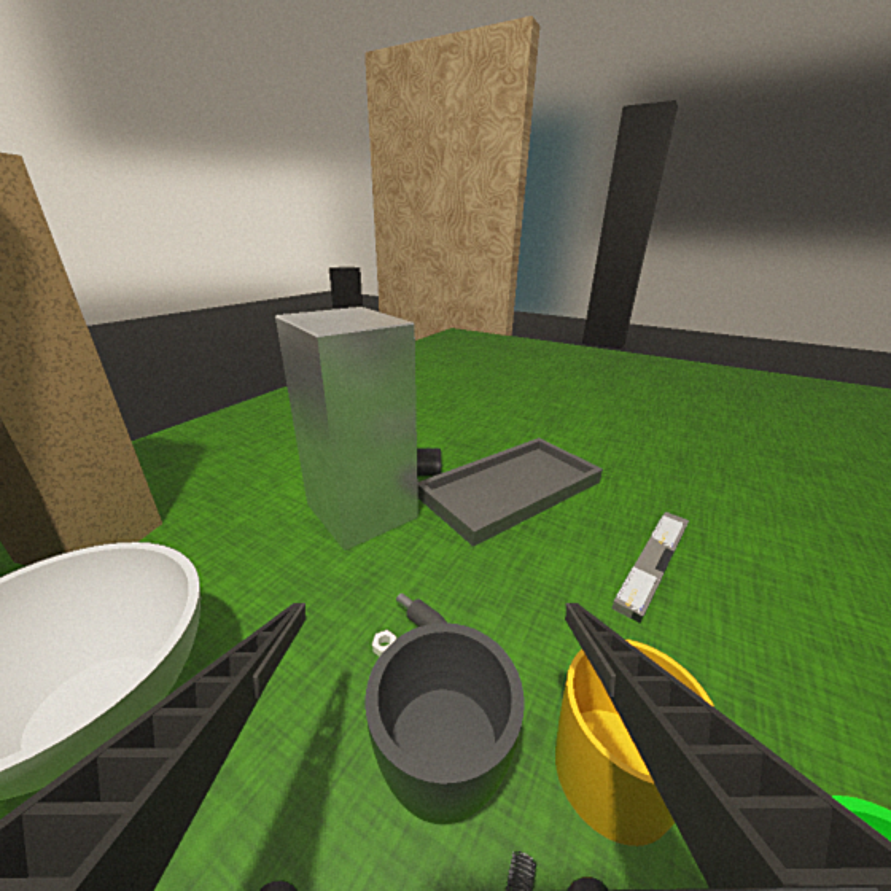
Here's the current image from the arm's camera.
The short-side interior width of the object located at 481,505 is 2.3in.
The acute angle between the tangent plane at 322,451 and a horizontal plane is 90 deg.
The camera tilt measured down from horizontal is 28 deg.
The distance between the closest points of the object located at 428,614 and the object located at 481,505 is 2.2in.
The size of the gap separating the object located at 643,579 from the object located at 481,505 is 2.1in.
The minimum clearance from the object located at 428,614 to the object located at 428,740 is 0.9in.
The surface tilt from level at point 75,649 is 52 deg.
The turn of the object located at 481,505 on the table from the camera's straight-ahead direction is 53 deg.
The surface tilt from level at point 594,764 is 89 deg.
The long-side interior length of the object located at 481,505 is 4.8in.
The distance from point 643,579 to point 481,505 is 4.3in.
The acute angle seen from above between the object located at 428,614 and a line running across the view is 40 deg.
